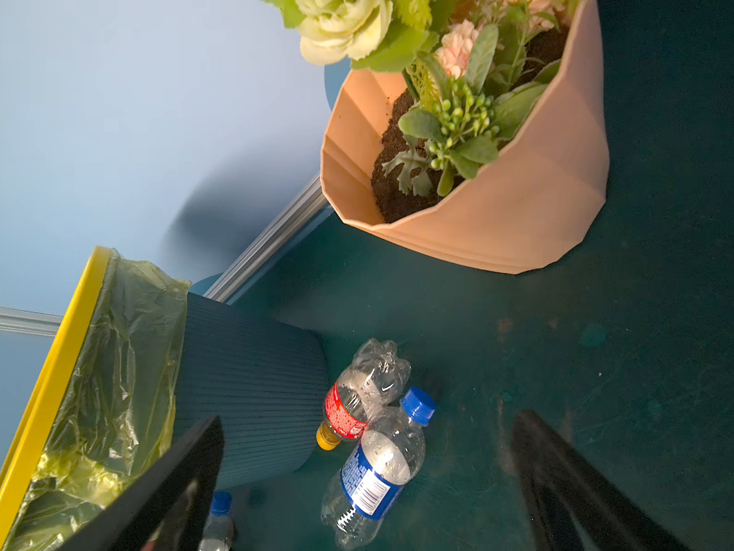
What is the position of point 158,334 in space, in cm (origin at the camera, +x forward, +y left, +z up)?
(29.1, 20.0, -5.2)

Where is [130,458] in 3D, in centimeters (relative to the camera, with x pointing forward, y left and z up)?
(25.6, 19.4, -13.9)

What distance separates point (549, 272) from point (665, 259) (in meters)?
0.076

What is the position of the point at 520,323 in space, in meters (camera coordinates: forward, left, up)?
(0.295, -0.142, -0.040)

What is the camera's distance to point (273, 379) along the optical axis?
1.268 feet

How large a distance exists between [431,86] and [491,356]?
0.236 metres

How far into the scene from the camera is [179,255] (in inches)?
23.43

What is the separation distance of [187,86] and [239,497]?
0.596 m

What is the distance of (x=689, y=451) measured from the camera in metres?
0.208

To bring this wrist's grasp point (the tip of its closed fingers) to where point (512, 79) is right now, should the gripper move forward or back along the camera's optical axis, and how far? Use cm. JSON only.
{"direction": "forward", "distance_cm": 8.6}

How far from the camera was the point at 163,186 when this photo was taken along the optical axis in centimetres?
46.3

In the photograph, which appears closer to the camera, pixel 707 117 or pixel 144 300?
pixel 707 117

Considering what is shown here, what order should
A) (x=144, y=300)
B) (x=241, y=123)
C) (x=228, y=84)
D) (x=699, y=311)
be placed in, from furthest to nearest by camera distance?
(x=241, y=123), (x=228, y=84), (x=144, y=300), (x=699, y=311)

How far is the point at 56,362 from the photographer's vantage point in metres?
0.229

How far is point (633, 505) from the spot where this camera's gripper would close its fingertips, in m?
0.064

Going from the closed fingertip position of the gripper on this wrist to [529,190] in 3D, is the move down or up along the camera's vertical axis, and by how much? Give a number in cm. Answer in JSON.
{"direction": "up", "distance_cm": 8.8}

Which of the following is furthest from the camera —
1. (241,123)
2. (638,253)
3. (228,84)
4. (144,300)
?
(241,123)

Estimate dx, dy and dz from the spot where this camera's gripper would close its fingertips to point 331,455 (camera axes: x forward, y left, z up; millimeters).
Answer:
(321, 43, -175)

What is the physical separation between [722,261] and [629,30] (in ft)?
0.723

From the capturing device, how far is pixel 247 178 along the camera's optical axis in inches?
18.83

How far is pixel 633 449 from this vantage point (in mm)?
225

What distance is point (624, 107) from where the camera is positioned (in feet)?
0.897

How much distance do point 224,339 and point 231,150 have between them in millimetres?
254

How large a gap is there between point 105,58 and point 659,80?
0.548 meters

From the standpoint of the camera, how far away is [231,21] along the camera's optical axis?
0.310 metres

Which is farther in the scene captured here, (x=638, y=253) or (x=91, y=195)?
(x=91, y=195)

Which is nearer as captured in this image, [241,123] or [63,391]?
[63,391]
